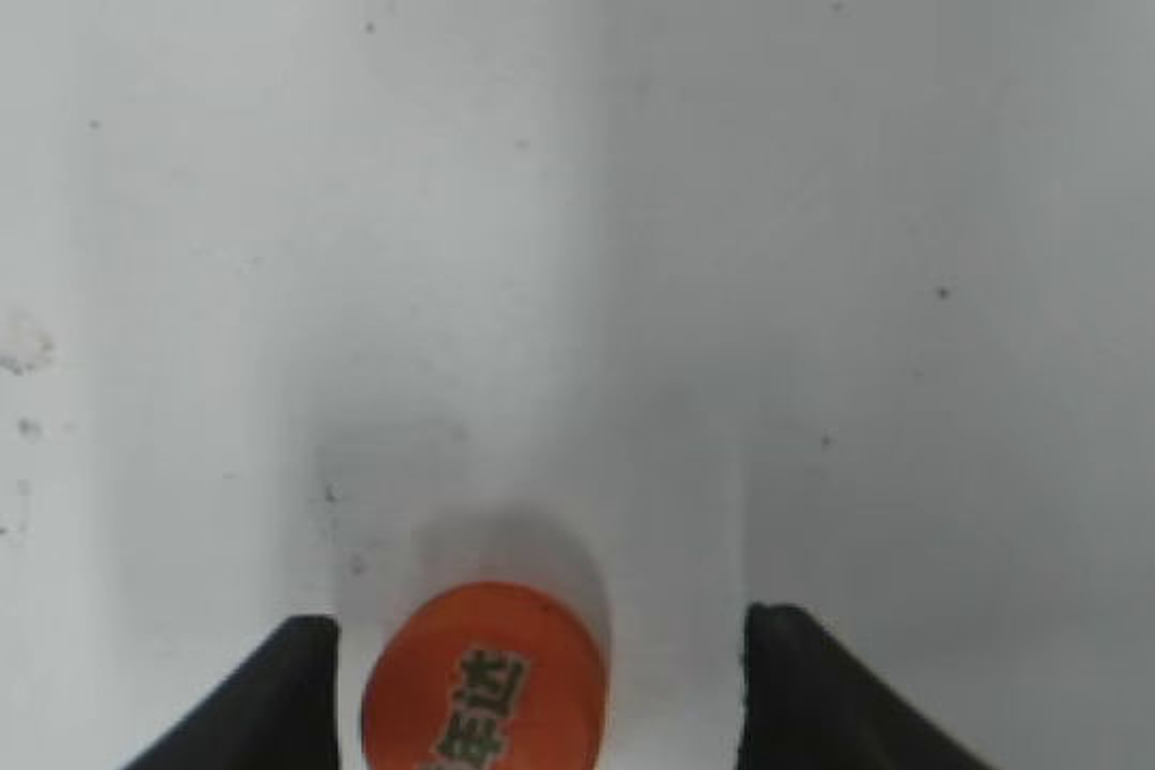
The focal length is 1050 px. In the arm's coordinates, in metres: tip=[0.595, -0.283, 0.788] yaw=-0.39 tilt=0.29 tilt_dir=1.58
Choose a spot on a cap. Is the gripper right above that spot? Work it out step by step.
Cap: pixel (484, 738)
Going straight down, the gripper lands at: (542, 694)
Gap right in the picture ≈ -0.007 m
Gap up in the picture ≈ -0.005 m
Picture right, in the arm's axes = (cos(yaw), sin(yaw)) = (cos(-0.39), sin(-0.39)) = (0.925, -0.380)
Picture up, in the arm's axes = (-sin(yaw), cos(yaw)) = (0.380, 0.925)
Move = gap right × picture right + gap up × picture up = -0.007 × (0.925, -0.380) + (-0.005) × (0.380, 0.925) = (-0.008, -0.002) m
New position = tip + move = (0.595, -0.283) + (-0.008, -0.002) = (0.587, -0.285) m
Length of the move = √((-0.008)² + (-0.002)²) = 0.008 m
Lined up (within 0.02 m)? 0.008 < 0.02, so yes
